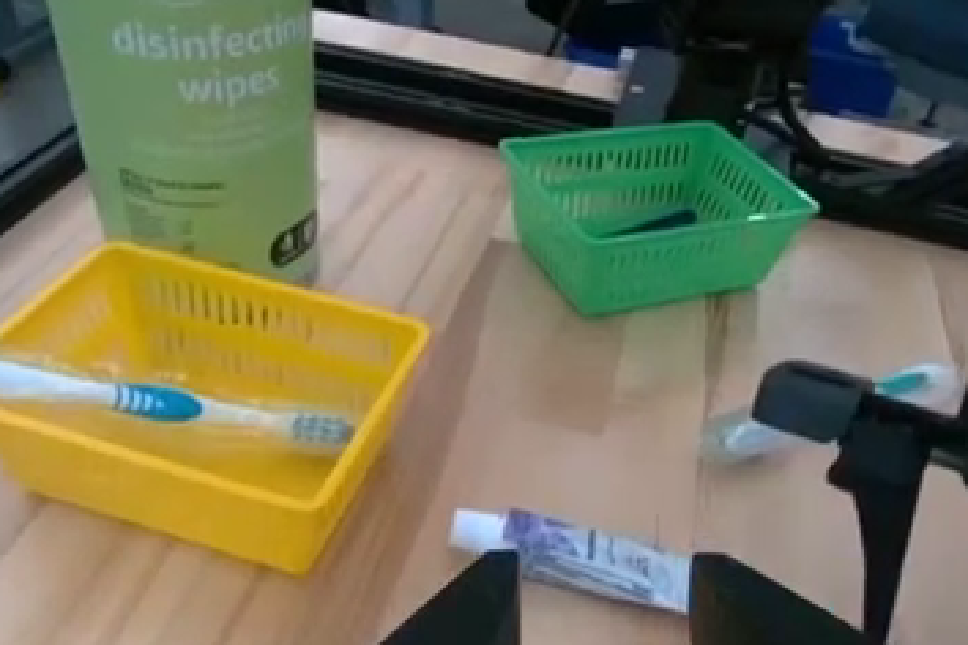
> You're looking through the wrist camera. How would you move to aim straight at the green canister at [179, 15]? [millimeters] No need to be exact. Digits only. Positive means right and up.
[-148, 97]
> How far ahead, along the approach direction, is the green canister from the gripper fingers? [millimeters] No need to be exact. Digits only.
284
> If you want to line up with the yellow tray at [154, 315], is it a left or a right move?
left
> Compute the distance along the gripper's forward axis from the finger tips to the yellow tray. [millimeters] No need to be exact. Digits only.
299
